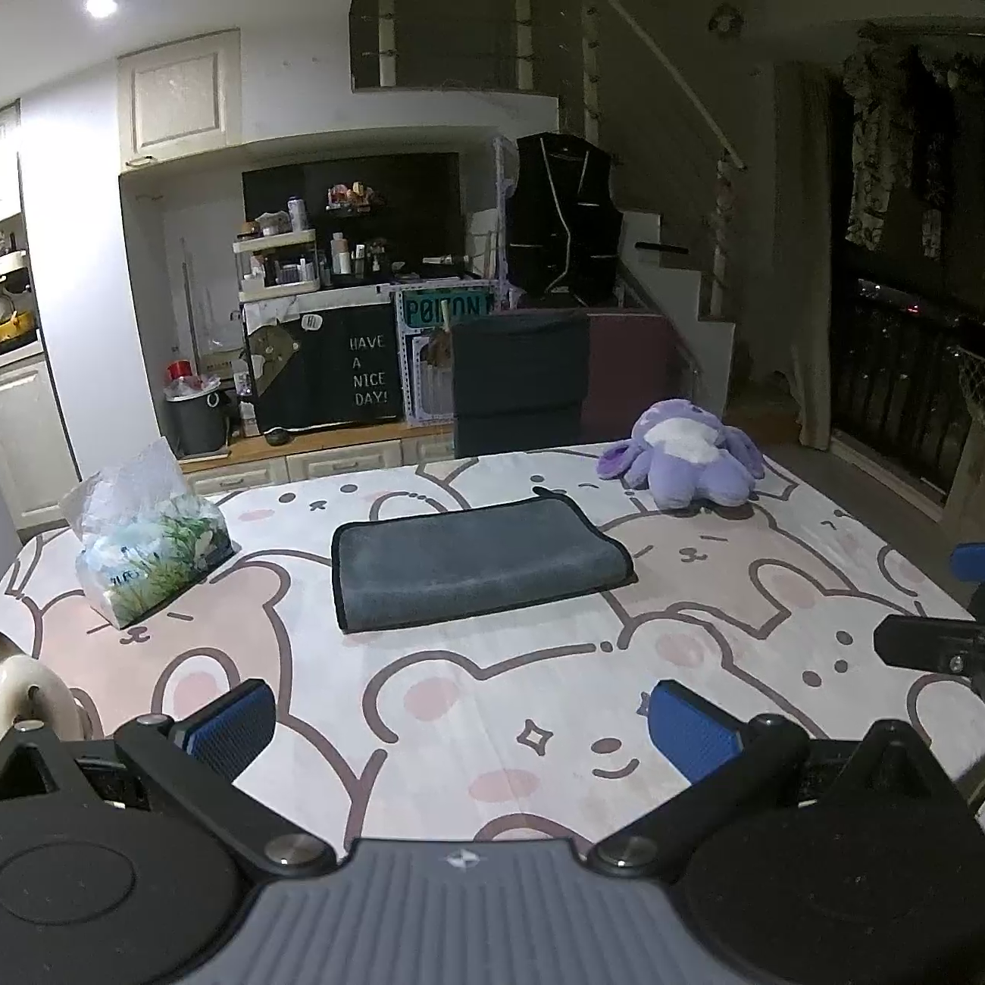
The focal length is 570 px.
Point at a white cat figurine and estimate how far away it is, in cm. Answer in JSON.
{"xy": [23, 689], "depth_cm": 33.5}
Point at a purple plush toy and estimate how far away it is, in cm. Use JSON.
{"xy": [680, 453], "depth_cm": 70.4}
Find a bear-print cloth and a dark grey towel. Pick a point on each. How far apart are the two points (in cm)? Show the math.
Bear-print cloth: at (502, 723), depth: about 43.5 cm
Dark grey towel: at (507, 555), depth: about 60.9 cm
Gap across the image: about 13.3 cm
Depth gap = 60.9 - 43.5 = 17.4 cm
Straight-line distance = sqrt(gap across the image^2 + depth gap^2) = sqrt(13.3^2 + 17.4^2) = 21.9 cm
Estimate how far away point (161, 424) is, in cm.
207.2
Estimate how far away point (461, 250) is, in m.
2.349
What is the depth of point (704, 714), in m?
0.115
